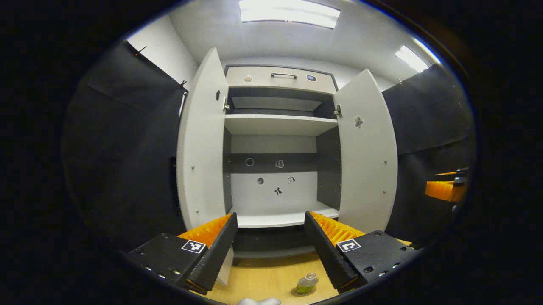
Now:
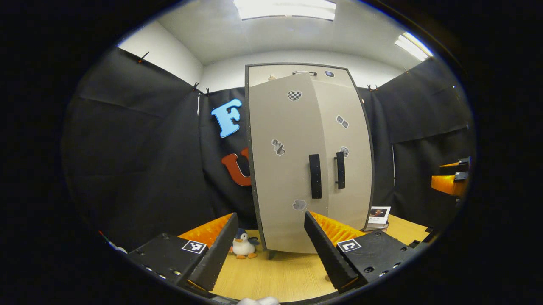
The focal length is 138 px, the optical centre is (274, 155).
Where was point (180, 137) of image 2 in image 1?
[161, 132]
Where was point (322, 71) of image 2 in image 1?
[304, 75]
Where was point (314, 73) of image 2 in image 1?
[294, 77]
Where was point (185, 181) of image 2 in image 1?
[159, 177]
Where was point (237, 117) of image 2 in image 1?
hidden
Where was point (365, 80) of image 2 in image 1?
hidden
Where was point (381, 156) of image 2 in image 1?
hidden
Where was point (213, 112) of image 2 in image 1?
hidden
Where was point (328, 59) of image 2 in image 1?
[323, 68]
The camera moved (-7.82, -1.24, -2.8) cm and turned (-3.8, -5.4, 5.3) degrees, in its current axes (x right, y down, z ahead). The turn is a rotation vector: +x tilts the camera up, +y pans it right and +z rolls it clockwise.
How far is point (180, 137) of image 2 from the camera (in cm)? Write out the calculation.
In image 1: (161, 132)
Lens distortion: too large to triangulate
Depth ≈ 73.9 cm
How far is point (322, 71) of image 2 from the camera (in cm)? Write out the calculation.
In image 1: (304, 75)
Lens distortion: too large to triangulate
Depth ≈ 47.0 cm
